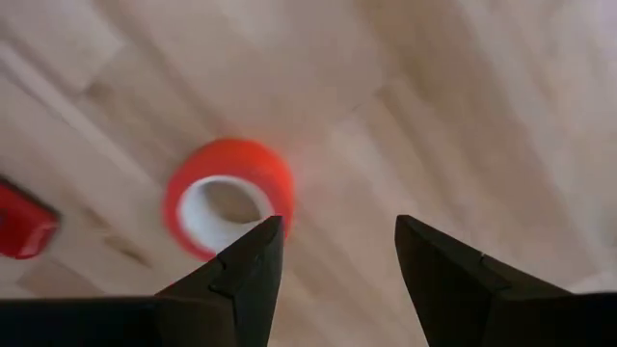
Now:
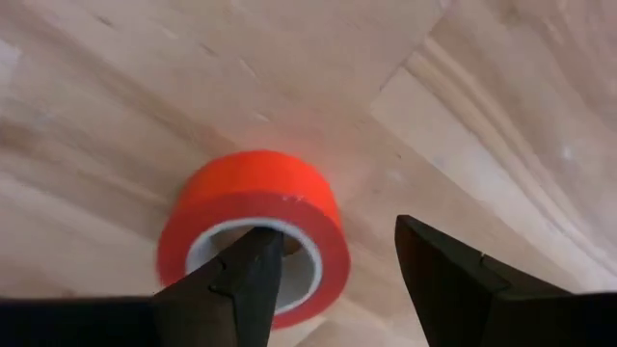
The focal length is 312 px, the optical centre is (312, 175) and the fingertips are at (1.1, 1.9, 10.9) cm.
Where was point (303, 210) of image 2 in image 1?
[269, 182]
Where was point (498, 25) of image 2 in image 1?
[417, 99]
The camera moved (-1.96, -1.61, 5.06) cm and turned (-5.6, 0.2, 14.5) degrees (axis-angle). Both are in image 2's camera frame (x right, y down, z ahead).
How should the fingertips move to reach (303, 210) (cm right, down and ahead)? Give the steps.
Match in image 1: (269, 182)
Lens distortion: small
With the camera's turn undone = (269, 182) rotated by (5.6, -0.2, -14.5) degrees = (267, 162)
Disparity in y = 162 − 210 = -48 px
Pixels from centre = 162 − 175 = -13 px
Depth = (focal length × move down − pixels from centre × move ahead) ÷ disparity = (312 × (-1.61) − (-13) × 5.06) ÷ (-48) = (-502.32 − (-65.78)) ÷ (-48) = -436.54 ÷ (-48) = 9.1 cm
Right of the camera = (x − centre x) × depth ÷ focal length = (303 − 312) × 9.1 ÷ 312 = -0.3 cm
Down from the camera = (y − centre y) × depth ÷ focal length = (210 − 175) × 9.1 ÷ 312 = 1.0 cm
From the fingertips = (right, down, depth) − fingertips = (-0.3, 1.0, 9.1) − (1.1, 1.9, 10.9) = (-1.4, -0.9, -1.8) cm
Would closing now pinch that exact spot? maybe
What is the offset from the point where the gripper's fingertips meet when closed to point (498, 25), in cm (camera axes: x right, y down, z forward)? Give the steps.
Match in image 1: (417, 99)
Lens distortion: small
With the camera's turn undone = (417, 99) rotated by (5.6, -0.2, -14.5) degrees = (392, 41)
Disparity in x = 392 − 498 = -106 px
Pixels from centre = 392 − 312 = 80 px
Depth = (focal length × move right − pixels from centre × move ahead) ÷ disparity = (312 × (-1.96) − 80 × 5.06) ÷ (-106) = (-611.52 − 404.8) ÷ (-106) = -1016.32 ÷ (-106) = 9.6 cm
Right of the camera = (x − centre x) × depth ÷ focal length = (498 − 312) × 9.6 ÷ 312 = 5.7 cm
Down from the camera = (y − centre y) × depth ÷ focal length = (25 − 175) × 9.6 ÷ 312 = -4.6 cm
From the fingertips = (right, down, depth) − fingertips = (5.7, -4.6, 9.6) − (1.1, 1.9, 10.9) = (4.6, -6.5, -1.3) cm
Would closing now pinch that exact spot? no
